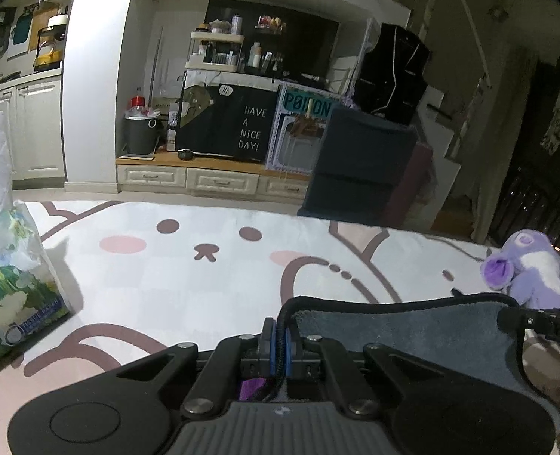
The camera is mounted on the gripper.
- Tell me how far into the scene the point at column 430, row 219 sits, measured from the camera. Report lengths in centimeters.
- ~224 cm.
- Give me the direct distance from the point at column 430, row 219 to the point at column 347, row 105. Report lengths in centimeters.
- ~129 cm.
- Of the point at column 347, row 105 and the point at column 270, row 284, which has the smaller depth?
- The point at column 270, row 284.
- The point at column 219, row 88 — depth, in centimeters?
- ~156 cm.
- what is distance of the point at column 451, row 179 to the camera
Report lengths in centimeters.
- ~202 cm.
- How far away does the point at column 94, row 276 sit from the point where this was shot, in centimeters?
- ~20 cm.
- What is the distance between the point at column 270, row 284 and the point at column 451, row 179, measured point to point, in centimeters?
- ~235 cm.
